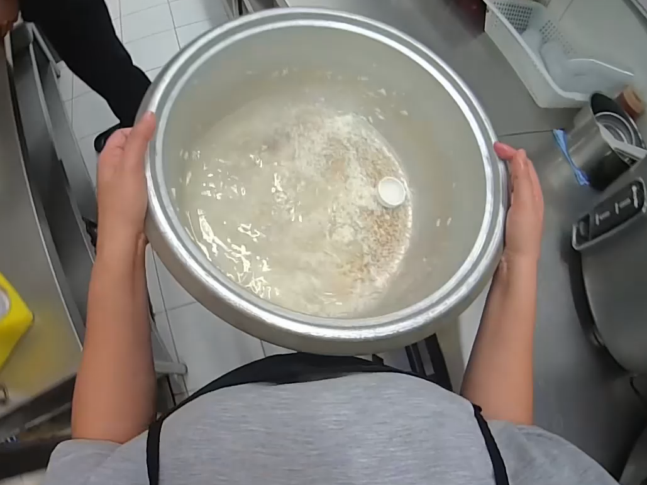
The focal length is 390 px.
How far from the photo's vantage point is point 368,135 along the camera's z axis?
0.547m

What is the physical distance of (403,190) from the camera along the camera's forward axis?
0.521 meters

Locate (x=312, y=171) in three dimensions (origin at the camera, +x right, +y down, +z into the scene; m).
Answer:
(-0.013, -0.093, 0.500)

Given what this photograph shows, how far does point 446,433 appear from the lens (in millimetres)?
203

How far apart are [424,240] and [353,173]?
0.424 ft

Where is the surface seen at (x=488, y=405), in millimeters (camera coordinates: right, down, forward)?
(168, 154, 334)

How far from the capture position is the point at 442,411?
0.219 m

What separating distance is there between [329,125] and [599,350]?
23.24 inches

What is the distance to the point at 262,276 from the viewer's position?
439 millimetres

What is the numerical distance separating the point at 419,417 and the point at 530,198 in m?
0.243

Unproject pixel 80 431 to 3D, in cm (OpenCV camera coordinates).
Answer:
(-20.9, 16.3, 25.9)

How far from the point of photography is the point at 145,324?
0.984ft

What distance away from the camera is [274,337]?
0.291m

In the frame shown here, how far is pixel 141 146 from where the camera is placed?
279 millimetres

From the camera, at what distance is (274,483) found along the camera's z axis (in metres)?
0.175
